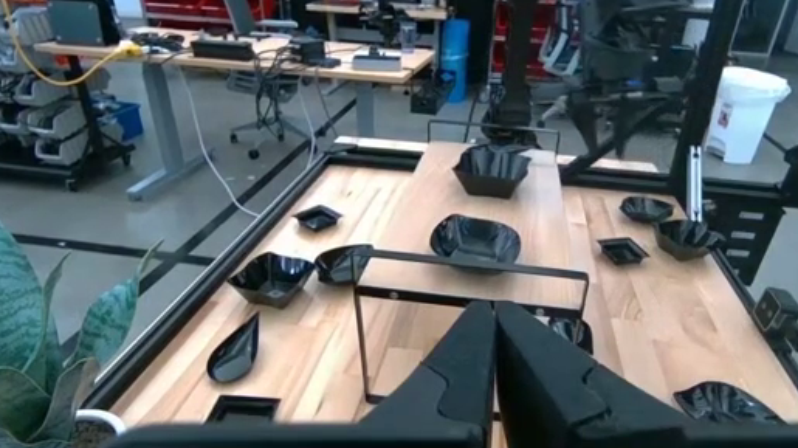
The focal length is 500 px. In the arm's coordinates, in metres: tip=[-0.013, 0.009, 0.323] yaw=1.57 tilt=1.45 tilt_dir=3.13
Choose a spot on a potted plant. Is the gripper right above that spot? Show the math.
Potted plant: pixel (31, 439)
Where the gripper would land: below the picture
Error right in the picture ≈ -0.282 m
Error up in the picture ≈ 0.150 m
Picture right, in the arm's axes = (cos(yaw), sin(yaw)) = (cos(1.57), sin(1.57)) = (0.001, 1.000)
Picture up, in the arm's axes = (-sin(yaw), cos(yaw)) = (-1.000, 0.001)
Move = error right × picture right + error up × picture up = -0.282 × (0.001, 1.000) + 0.150 × (-1.000, 0.001) = (-0.150, -0.282) m
Target = tip + move = (-0.013, 0.009) + (-0.150, -0.282) = (-0.163, -0.273) m
Length of the move = √((-0.150)² + (-0.282)²) = 0.319 m
Lined up (within 0.02 m)? 0.319 ≥ 0.02, so no
